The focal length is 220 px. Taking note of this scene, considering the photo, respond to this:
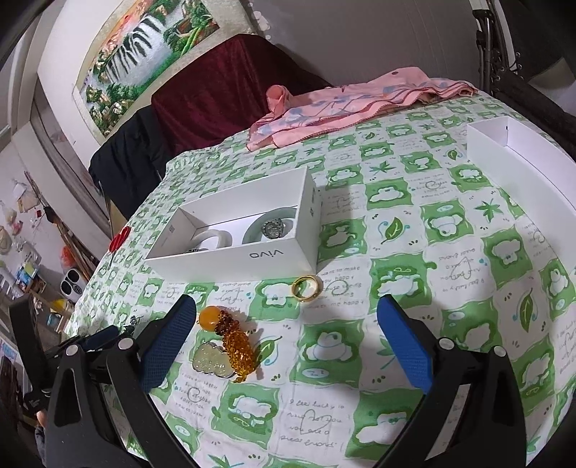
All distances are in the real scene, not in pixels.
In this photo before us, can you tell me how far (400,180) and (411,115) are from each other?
19.8 centimetres

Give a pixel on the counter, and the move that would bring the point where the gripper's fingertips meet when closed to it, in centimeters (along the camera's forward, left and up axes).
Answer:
[450, 252], offset (0.0, -11.9, 2.4)

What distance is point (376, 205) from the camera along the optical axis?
7.60 inches

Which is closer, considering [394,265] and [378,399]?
[378,399]

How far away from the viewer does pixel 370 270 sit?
5.99 inches

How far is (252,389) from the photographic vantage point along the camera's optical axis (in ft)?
0.401

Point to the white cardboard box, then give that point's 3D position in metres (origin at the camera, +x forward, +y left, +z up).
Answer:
[230, 256], at (0.170, 0.043, -0.016)

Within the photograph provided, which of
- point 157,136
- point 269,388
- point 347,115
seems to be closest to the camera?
point 269,388

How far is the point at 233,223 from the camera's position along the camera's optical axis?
27.1 cm

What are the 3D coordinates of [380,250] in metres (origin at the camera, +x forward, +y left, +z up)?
(0.159, -0.073, -0.011)

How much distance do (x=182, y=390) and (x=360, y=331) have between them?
148 millimetres

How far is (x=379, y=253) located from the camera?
157 mm

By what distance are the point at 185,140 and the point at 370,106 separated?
1.993 ft

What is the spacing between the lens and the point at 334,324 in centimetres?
13.6

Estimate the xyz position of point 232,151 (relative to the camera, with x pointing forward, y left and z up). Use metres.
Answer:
(0.483, 0.125, 0.198)

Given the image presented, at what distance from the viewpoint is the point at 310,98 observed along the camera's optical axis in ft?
1.891

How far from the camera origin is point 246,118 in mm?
561

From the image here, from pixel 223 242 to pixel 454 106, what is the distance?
0.460 meters

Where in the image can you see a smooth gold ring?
(306, 287)

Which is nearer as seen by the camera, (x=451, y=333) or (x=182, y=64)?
(x=451, y=333)
